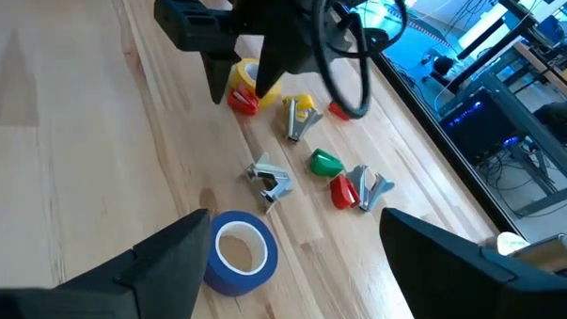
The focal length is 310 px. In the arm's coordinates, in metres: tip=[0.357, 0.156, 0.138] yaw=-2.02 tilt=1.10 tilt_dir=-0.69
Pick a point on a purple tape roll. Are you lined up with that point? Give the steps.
Purple tape roll: at (239, 251)
Where the gripper would land, going straight down: (196, 315)
Gap right in the picture: about 0.029 m
Gap up in the picture: about 0.054 m
Picture right, in the arm's axes = (cos(yaw), sin(yaw)) = (cos(-2.02), sin(-2.02)) = (-0.434, -0.901)
Picture up, in the arm's axes = (-sin(yaw), cos(yaw)) = (0.901, -0.434)
Move = gap right * picture right + gap up * picture up = 0.029 * (-0.434, -0.901) + 0.054 * (0.901, -0.434) = (0.036, -0.050) m
Goal = tip + move = (0.357, 0.156) + (0.036, -0.050) = (0.393, 0.106) m
Distance to move = sqrt(0.036^2 + (-0.050)^2) = 0.062 m
Lined up (within 0.02 m)? 0.062 >= 0.02, so no
